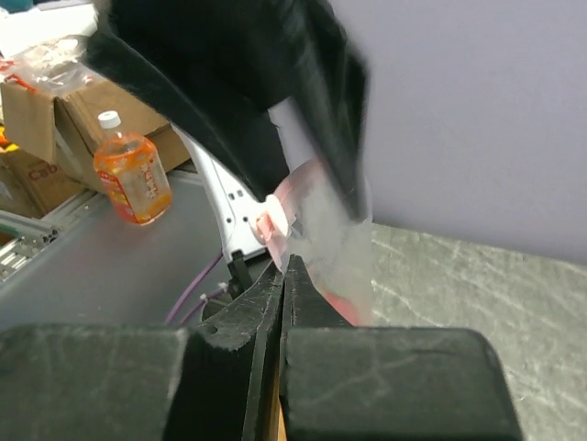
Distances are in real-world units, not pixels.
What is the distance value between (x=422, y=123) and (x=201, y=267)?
1.376 feet

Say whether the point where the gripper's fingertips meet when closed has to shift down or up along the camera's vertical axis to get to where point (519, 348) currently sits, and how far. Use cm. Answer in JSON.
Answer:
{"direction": "down", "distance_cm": 14.8}

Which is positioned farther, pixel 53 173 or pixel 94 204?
pixel 53 173

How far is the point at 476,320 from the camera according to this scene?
494 mm

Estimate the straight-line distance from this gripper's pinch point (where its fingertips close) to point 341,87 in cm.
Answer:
7.7

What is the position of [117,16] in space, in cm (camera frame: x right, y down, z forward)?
(-7.0, -7.8, 13.7)

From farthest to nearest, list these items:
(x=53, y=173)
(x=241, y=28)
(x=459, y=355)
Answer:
1. (x=53, y=173)
2. (x=241, y=28)
3. (x=459, y=355)

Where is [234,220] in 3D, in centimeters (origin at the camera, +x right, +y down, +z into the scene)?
(-7.4, 0.2, 40.3)

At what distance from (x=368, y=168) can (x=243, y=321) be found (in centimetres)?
58.4

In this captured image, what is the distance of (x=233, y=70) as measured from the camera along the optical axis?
16.9 centimetres

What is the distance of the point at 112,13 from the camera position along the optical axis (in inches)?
5.35

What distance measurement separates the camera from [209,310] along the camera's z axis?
1.715ft

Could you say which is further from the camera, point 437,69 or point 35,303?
point 35,303

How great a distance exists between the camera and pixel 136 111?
67.9 centimetres

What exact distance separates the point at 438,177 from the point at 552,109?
0.588ft

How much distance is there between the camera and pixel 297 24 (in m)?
0.130

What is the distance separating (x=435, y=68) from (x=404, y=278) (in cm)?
30.8

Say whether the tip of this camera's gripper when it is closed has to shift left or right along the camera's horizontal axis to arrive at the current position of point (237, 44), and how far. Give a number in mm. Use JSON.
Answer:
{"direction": "left", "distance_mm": 22}

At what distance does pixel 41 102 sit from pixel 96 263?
28.6 centimetres

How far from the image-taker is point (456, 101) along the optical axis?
0.515 m

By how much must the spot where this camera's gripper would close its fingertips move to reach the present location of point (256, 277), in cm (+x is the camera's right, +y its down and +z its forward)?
(-4.4, 4.7, 25.7)

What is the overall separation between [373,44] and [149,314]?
0.509 m

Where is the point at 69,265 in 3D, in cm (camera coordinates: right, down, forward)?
(-40.2, 8.0, 62.1)

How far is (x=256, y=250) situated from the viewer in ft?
1.341

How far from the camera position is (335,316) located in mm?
85

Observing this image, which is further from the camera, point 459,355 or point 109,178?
point 109,178

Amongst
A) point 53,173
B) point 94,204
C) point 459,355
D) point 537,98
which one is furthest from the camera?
point 53,173
